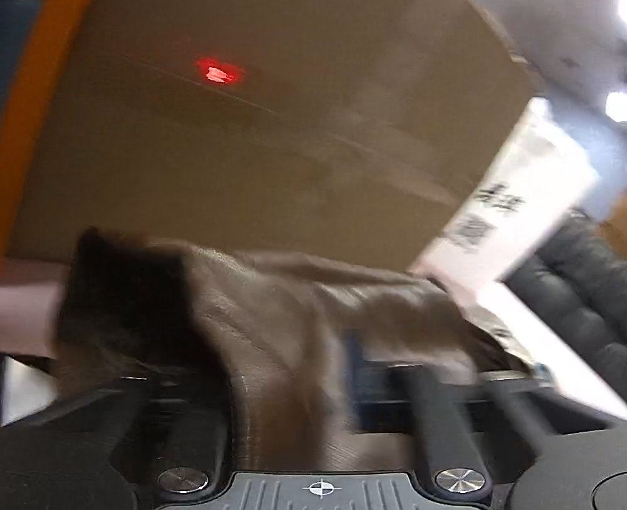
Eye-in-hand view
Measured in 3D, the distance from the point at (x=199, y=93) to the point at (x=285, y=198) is 104 mm.
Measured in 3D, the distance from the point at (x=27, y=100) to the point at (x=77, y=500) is 170 mm.
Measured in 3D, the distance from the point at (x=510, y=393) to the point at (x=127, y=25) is 195 mm.
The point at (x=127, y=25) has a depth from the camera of 174 mm.
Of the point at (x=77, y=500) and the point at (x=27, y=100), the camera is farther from the point at (x=27, y=100).
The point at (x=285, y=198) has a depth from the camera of 306 mm.
